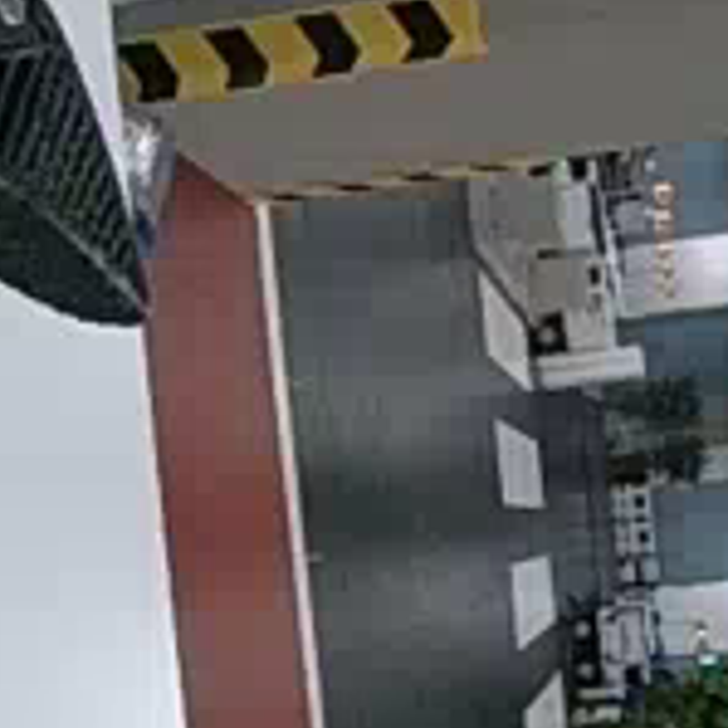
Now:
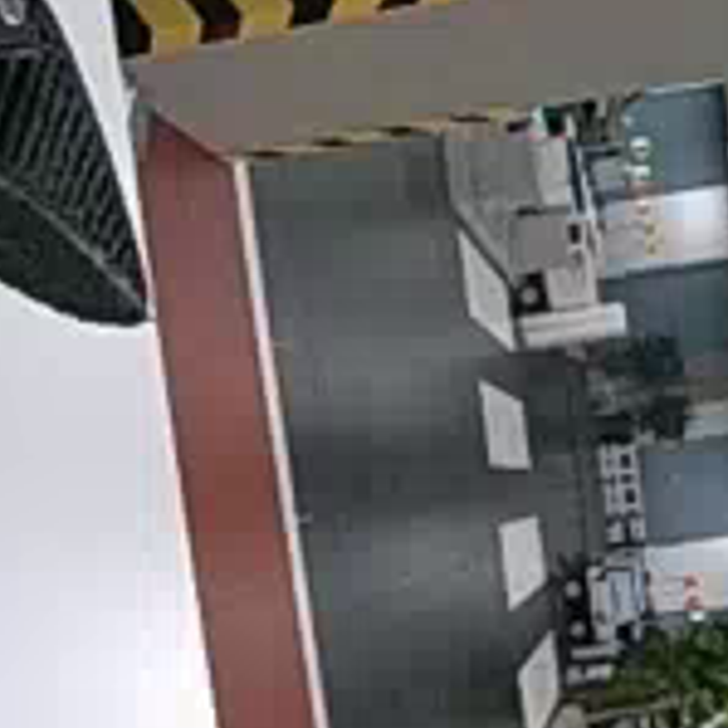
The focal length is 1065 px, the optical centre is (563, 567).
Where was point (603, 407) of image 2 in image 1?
[618, 448]
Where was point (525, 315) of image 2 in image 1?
[542, 355]
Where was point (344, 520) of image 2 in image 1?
[354, 559]
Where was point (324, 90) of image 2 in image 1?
[347, 135]
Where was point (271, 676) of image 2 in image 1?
[273, 713]
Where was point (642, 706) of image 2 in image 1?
out of view
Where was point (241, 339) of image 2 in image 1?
[257, 376]
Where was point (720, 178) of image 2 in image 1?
out of view
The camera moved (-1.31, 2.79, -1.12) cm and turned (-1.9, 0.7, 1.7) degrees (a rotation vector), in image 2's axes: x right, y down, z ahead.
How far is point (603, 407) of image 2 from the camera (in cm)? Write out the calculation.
Same point in image 1: (618, 448)
Lens distortion: small
Without the rotation = (618, 448) rotated by (1.9, -0.7, -1.7) degrees = (601, 411)
Disparity in y = 411 − 407 = 4 px, too small to triangulate
Depth by eye ≈ 954.9 cm
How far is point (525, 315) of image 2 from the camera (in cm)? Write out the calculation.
Same point in image 1: (542, 355)
Lens distortion: small
Without the rotation = (542, 355) rotated by (1.9, -0.7, -1.7) degrees = (522, 319)
Disparity in y = 319 − 315 = 4 px, too small to triangulate
Depth by eye ≈ 891.1 cm
